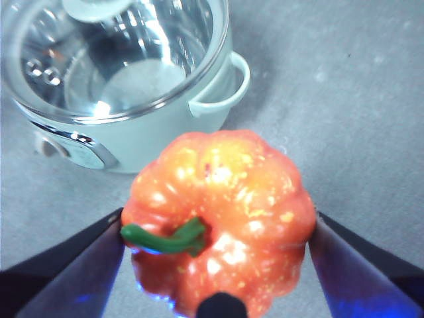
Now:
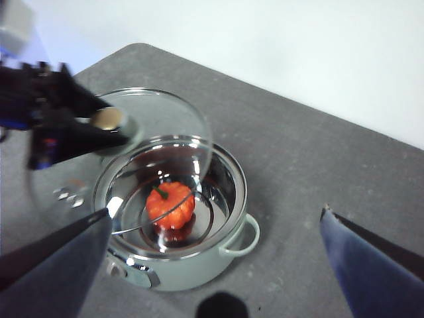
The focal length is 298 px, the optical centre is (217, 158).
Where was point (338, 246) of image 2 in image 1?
on the gripper
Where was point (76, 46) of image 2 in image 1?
out of view
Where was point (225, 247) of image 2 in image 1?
[198, 100]
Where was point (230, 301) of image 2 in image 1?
hidden
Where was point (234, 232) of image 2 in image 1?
[211, 78]
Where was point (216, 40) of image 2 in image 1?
out of view
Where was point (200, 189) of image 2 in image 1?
[168, 42]
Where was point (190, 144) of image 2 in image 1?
out of view
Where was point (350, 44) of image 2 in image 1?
out of view
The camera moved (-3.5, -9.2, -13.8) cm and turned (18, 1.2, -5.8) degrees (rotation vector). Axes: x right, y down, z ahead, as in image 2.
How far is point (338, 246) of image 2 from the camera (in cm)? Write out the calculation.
Same point in image 1: it moves with the camera, so can't triangulate
Estimated depth ≈ 11.4 cm
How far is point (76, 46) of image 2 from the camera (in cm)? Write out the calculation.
Same point in image 1: out of view, so can't triangulate
Estimated depth ≈ 123.8 cm
